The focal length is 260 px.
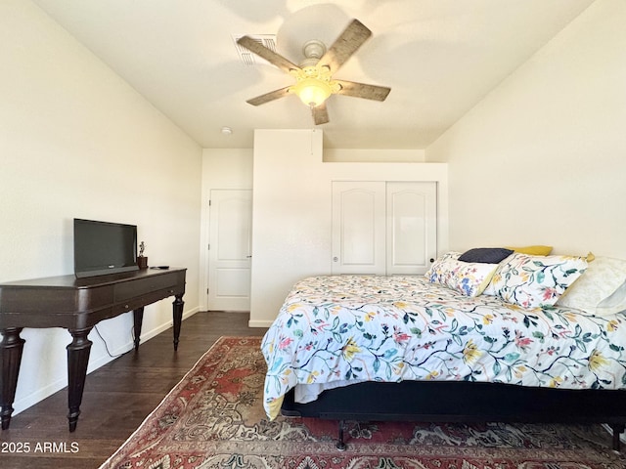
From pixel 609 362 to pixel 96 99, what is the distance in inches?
151

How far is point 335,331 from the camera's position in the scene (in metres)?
1.33

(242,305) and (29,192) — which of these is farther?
(242,305)

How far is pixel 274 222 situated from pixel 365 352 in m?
2.39

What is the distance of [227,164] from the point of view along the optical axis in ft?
13.8

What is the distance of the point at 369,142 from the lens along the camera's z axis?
3.86 m

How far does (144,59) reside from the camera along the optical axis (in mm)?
2148

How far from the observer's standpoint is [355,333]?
1.33 meters

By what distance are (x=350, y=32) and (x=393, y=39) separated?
625 mm

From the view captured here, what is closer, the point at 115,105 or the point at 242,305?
the point at 115,105

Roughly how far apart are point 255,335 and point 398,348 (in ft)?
7.11

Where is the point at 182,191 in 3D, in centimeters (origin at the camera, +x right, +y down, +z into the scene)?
(-183, -61, 361)

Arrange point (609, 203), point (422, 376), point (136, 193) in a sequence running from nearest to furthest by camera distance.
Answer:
point (422, 376) < point (609, 203) < point (136, 193)

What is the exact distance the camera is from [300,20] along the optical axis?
174cm

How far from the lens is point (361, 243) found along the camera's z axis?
3484mm

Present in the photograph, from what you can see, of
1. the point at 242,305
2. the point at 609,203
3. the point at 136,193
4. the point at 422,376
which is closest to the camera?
the point at 422,376

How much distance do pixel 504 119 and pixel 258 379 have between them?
317cm

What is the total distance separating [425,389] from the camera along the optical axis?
1.35 metres

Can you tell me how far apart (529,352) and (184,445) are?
186 cm

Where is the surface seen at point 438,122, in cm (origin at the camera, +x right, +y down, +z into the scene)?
(158, -141, 323)

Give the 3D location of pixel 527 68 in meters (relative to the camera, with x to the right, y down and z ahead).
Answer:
(1.77, -1.36, 2.12)

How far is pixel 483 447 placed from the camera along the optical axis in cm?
139

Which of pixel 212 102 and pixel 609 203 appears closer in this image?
pixel 609 203
